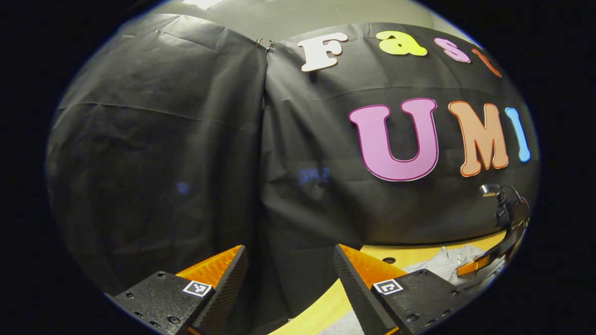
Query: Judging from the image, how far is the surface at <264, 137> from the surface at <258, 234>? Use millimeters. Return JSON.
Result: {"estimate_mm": 475}
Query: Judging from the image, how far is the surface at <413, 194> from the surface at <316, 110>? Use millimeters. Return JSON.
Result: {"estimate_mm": 552}
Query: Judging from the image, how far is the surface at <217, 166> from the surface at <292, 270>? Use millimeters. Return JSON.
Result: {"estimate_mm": 614}
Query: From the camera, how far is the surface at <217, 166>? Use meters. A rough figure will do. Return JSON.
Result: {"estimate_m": 0.46}
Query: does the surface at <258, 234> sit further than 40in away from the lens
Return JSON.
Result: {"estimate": false}
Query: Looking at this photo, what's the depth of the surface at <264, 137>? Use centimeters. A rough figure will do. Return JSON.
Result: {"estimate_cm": 72}
